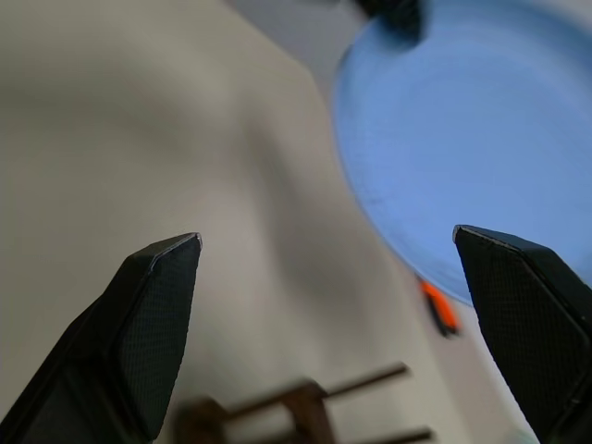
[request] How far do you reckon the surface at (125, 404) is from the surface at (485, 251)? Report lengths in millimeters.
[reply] I'd say 82 millimeters.
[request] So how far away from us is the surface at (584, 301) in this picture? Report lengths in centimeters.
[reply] It's roughly 6.2 centimeters from the lens.
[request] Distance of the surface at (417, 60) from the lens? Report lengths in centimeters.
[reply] About 22.4 centimeters.
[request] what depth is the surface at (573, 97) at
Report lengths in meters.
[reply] Somewhere near 0.221 meters.
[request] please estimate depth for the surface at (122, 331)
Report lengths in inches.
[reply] Depth: 2.4 inches.
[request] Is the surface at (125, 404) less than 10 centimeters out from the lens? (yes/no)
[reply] Yes.
